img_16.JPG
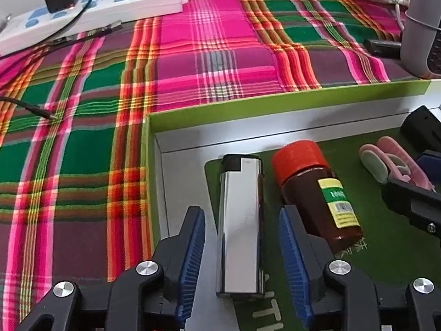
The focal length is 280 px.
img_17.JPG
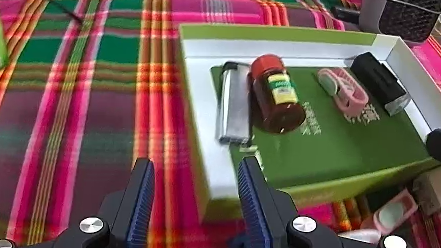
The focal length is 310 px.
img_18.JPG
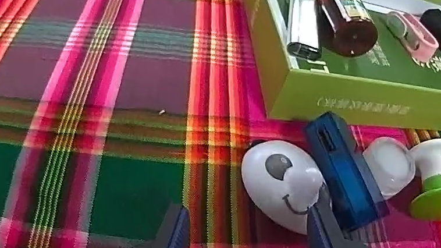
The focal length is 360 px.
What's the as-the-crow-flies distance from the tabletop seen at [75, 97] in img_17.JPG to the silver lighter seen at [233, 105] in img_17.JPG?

As the crow flies, the tabletop seen at [75, 97] in img_17.JPG to the silver lighter seen at [233, 105] in img_17.JPG is 4.6 in.

